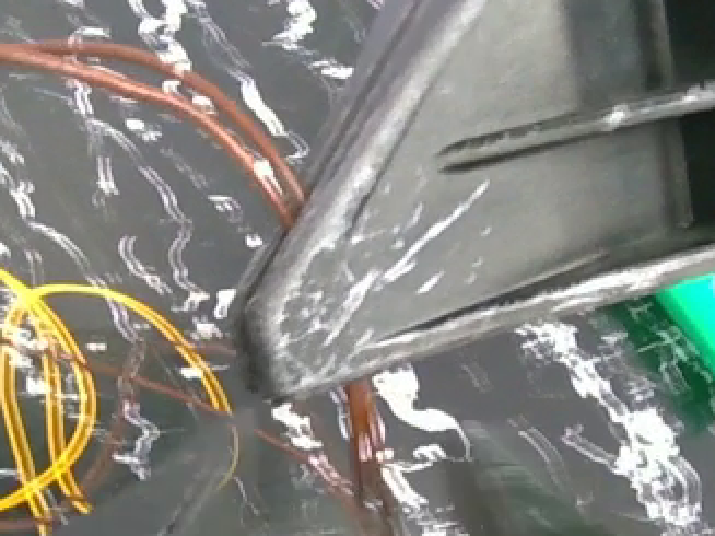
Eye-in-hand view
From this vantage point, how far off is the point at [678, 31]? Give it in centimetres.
Approx. 12.7 cm
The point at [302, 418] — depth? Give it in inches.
Approx. 17.6 in
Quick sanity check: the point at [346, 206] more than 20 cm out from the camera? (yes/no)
No
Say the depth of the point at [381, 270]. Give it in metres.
Approx. 0.109 m
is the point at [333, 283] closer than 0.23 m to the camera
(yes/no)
Yes
